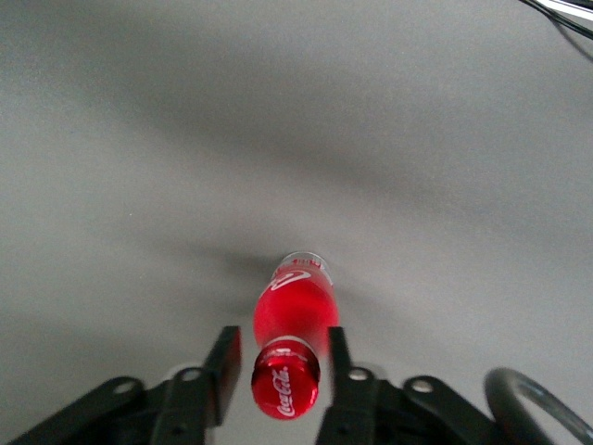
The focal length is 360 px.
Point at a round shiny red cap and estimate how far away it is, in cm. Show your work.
Pixel: (284, 379)
Endpoints: (252, 378), (319, 378)
Span in pixels = 319 - 252 = 67 px
Actual span: about 2.5 cm
Distance from the camera = focal length * actual span / span in pixels = 360 * 2.5 / 67 = 13.4 cm
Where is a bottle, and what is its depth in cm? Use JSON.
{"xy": [295, 310], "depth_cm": 18.0}
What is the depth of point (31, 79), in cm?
30.9
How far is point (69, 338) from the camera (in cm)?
32.5
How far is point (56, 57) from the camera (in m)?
0.308
